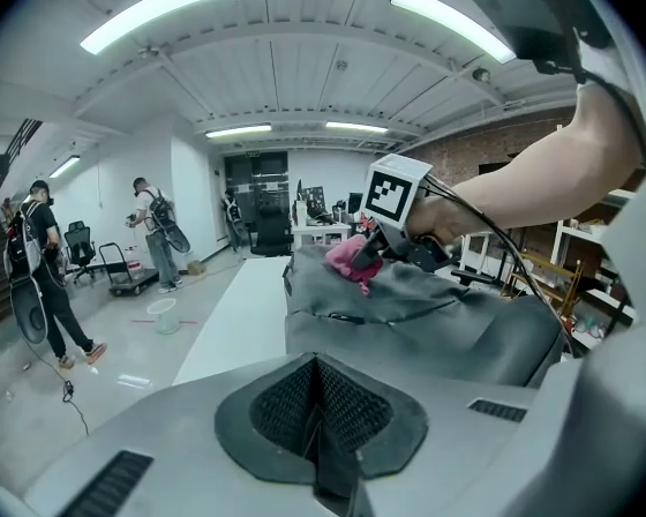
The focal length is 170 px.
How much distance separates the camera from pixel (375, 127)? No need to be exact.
About 293 centimetres.
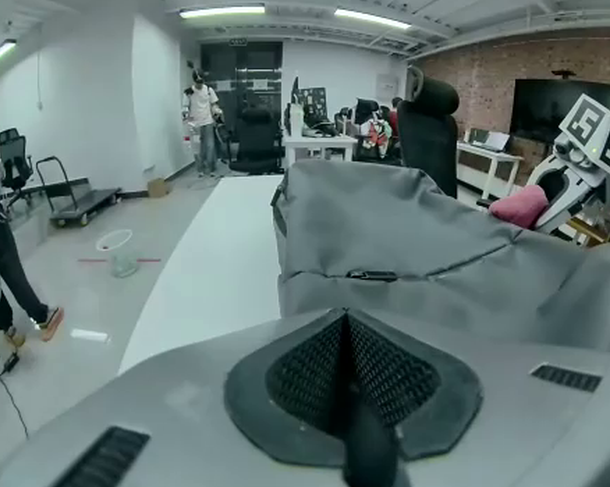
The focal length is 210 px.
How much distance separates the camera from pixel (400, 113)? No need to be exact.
About 54 centimetres.
